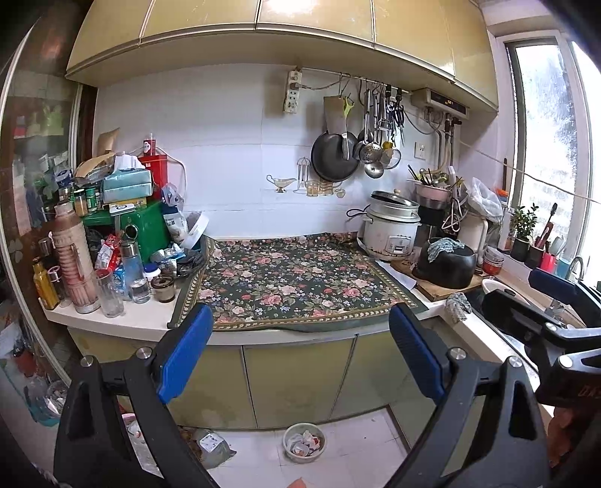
- far object the point at x=312, y=417 vs the point at x=482, y=295: the point at x=312, y=417
- straight-line distance the point at x=110, y=272 to the point at x=482, y=295: 1239 millimeters
- the point at x=243, y=363 depth (from camera): 592 millimeters
- camera-to-point at x=202, y=144 distance: 840 millimeters
- the point at x=110, y=272 depth (from camera): 471 millimeters
- estimated depth of the point at x=315, y=217: 1062 millimeters
- distance from the point at x=315, y=217 to the point at x=202, y=144: 604 millimeters
